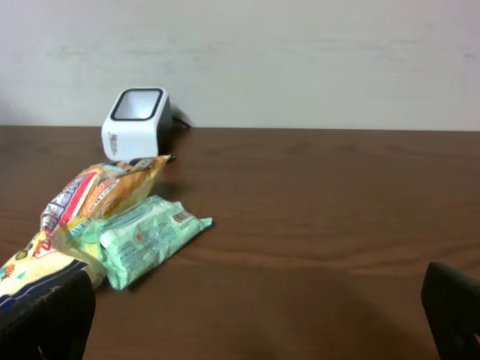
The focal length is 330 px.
Current distance from fingertips to the packet at (144, 234) in m? Reply in plain English.
Answer: Close to 0.244 metres.
